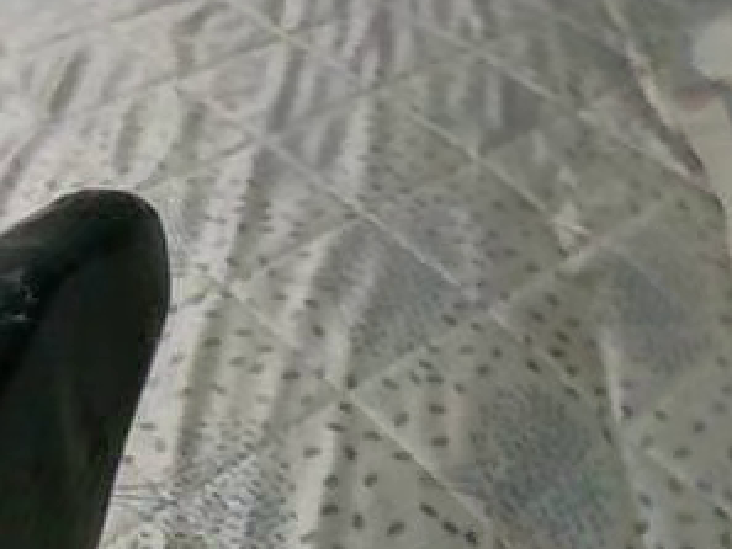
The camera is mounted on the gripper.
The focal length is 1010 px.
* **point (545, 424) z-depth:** 19.2 in
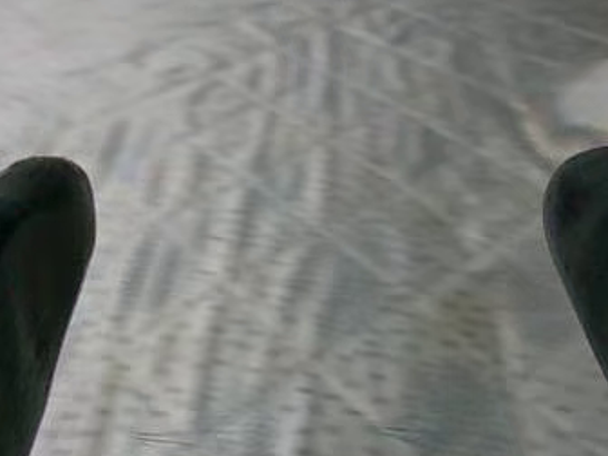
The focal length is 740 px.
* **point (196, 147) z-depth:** 27.3 in
